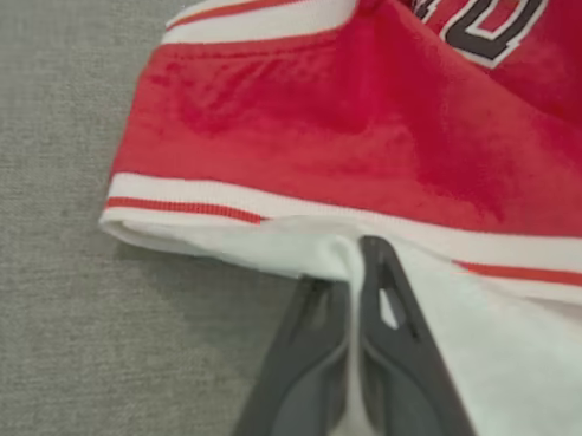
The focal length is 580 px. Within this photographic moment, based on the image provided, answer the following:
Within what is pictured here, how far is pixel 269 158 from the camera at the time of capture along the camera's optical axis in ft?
0.54

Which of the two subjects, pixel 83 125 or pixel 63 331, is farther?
pixel 83 125

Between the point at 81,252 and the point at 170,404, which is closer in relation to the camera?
the point at 170,404

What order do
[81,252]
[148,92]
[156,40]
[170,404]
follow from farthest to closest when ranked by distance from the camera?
[156,40], [148,92], [81,252], [170,404]

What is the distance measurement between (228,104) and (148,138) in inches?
1.06

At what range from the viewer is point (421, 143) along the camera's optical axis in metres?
0.17

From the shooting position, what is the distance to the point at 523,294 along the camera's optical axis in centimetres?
12.9

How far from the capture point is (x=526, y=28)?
6.29 inches

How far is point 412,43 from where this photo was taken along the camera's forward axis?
176 mm

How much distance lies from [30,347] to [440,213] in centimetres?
10.4

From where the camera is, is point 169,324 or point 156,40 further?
point 156,40

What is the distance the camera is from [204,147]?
16.7 centimetres

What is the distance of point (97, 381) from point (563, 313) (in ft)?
0.35

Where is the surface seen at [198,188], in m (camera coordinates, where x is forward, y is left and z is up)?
(0.153, 0.024, 0.008)

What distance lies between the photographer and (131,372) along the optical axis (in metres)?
0.13

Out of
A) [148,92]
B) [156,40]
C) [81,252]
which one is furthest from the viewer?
[156,40]

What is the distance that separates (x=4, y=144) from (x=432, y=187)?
12.4 centimetres

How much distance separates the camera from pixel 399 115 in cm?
17.5

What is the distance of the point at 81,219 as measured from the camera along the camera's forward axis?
0.516 feet

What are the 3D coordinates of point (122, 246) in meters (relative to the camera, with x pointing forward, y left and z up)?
(0.153, 0.043, -0.007)

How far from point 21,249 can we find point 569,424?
0.13 metres

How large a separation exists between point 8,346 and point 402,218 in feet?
0.32

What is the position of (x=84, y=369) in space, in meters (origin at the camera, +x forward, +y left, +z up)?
(0.131, 0.046, -0.034)
